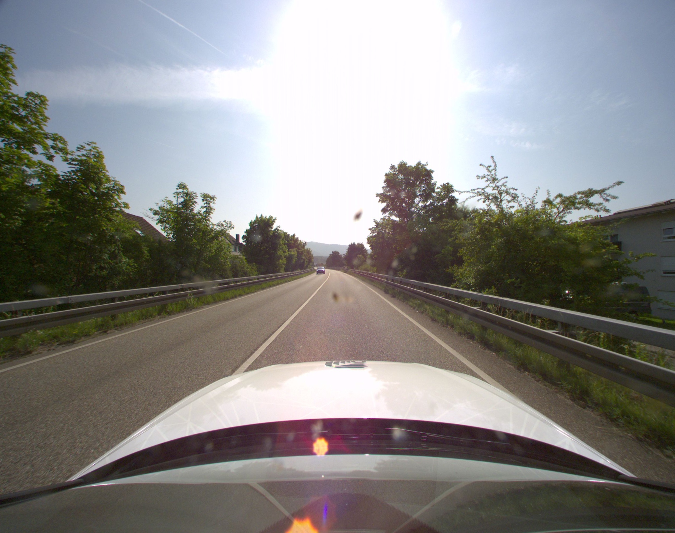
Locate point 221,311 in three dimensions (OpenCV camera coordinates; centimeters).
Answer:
(-471, 178, 988)

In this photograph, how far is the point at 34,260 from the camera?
6.19m

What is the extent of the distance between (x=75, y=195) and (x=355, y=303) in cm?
970

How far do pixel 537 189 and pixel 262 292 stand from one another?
49.5 feet

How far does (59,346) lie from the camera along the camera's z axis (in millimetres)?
5326

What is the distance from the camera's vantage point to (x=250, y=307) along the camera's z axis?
10544 mm

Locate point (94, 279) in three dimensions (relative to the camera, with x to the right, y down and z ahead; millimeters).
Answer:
(-7623, 437, 7774)

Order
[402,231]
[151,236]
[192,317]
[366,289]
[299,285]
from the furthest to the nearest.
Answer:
[299,285]
[402,231]
[366,289]
[151,236]
[192,317]

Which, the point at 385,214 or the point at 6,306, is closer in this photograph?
the point at 6,306

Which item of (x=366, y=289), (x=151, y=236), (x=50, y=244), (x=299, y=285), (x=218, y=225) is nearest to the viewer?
(x=50, y=244)

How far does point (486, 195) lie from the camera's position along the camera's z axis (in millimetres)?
8130

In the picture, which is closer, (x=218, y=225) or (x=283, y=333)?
(x=283, y=333)

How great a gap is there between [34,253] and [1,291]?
1.05m

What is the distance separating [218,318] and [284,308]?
252 cm

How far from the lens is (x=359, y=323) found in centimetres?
712

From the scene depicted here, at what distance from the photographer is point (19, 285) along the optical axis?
5.96 m

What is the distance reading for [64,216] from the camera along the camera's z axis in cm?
794

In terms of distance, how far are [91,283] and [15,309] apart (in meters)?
3.24

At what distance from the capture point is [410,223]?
18538 mm

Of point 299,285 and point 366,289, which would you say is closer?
point 366,289

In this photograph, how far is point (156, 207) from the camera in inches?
558

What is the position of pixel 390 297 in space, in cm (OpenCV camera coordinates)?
(248, 165, 1294)

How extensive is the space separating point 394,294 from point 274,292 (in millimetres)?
8427
